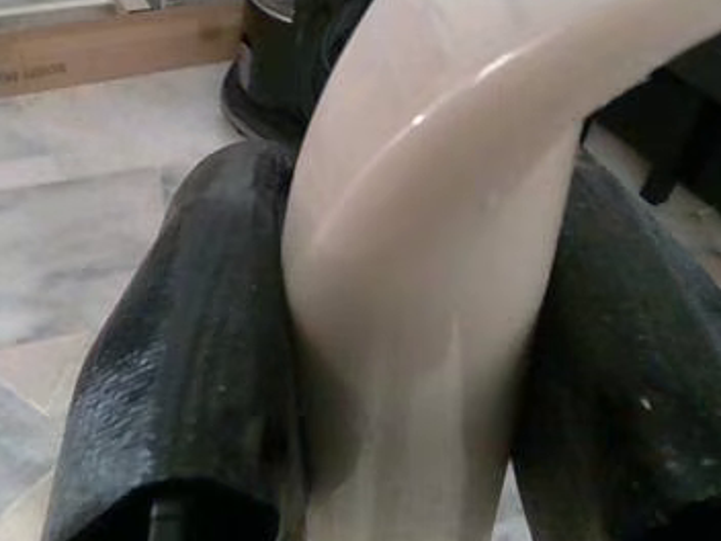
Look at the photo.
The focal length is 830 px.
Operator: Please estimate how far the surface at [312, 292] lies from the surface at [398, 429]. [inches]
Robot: approximately 0.6 inches
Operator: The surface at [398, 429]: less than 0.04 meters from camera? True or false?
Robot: false
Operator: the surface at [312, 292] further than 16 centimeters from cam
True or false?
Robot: false
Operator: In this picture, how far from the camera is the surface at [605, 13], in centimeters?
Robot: approximately 8.7 centimeters
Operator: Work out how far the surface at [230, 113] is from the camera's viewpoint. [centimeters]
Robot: approximately 127.7 centimeters
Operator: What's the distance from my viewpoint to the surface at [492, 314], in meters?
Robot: approximately 0.066 meters
